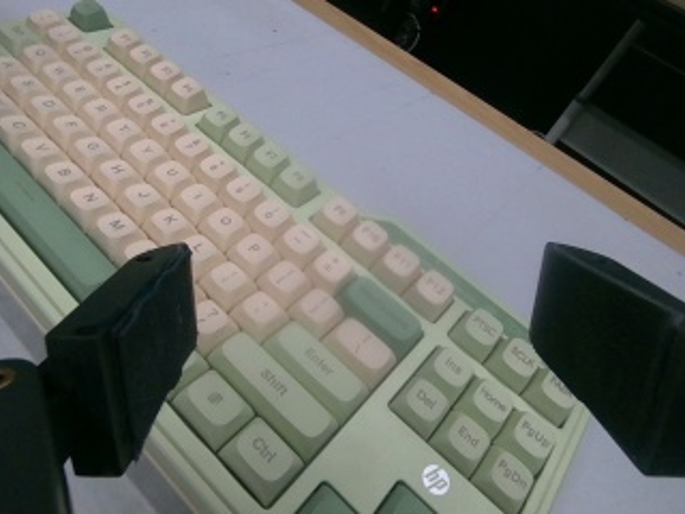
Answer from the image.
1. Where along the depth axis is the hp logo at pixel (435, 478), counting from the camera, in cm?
16.4 cm.
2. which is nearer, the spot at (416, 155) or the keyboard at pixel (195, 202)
The keyboard at pixel (195, 202).
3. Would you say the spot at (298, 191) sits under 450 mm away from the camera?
Yes.
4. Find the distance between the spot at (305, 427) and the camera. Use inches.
6.1 in.
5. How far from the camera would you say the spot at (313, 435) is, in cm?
15.4 cm.
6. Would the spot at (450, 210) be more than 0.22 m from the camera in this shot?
Yes.
